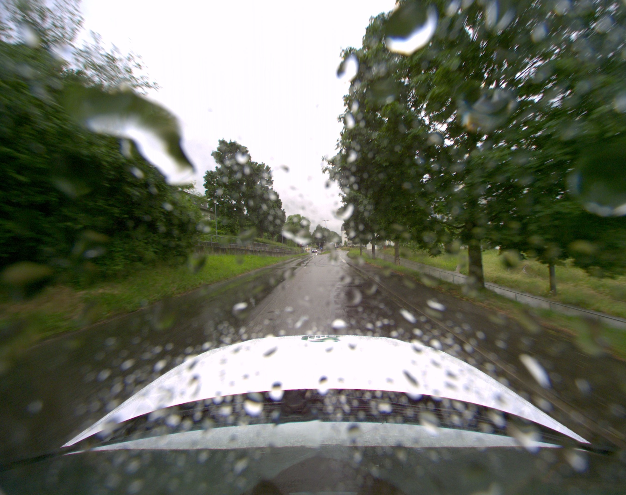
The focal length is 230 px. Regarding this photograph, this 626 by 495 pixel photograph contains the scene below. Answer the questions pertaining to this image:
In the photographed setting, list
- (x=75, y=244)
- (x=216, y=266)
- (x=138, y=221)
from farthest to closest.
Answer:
(x=216, y=266), (x=138, y=221), (x=75, y=244)

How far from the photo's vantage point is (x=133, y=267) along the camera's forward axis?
7.67 m

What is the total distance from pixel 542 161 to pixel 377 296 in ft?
15.7

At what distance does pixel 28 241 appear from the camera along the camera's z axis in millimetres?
5060

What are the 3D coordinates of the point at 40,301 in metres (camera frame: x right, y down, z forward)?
(-5.93, 1.17, 5.03)

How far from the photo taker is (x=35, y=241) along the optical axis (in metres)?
5.08

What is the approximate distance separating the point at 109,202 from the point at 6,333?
13.2 feet

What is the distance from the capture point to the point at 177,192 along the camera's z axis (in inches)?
384

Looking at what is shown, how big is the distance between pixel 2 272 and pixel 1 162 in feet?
8.08

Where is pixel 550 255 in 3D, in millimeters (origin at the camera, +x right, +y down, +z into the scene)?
(6770, 259, 6793)

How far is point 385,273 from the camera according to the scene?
11.6 meters

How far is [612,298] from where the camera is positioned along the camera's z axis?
51.0 ft

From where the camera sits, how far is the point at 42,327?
425cm

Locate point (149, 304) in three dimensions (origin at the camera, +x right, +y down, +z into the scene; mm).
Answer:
(-4809, 1633, 6692)

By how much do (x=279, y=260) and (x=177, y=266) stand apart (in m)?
15.8

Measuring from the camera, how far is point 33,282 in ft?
17.7

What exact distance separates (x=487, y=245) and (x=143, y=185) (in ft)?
32.4

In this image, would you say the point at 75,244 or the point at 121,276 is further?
the point at 121,276

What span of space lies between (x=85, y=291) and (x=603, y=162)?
1098cm

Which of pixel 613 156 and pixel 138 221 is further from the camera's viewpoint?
pixel 138 221

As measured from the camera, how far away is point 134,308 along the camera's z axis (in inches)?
238

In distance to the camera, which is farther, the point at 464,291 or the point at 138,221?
the point at 138,221

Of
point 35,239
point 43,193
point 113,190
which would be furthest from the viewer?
point 113,190
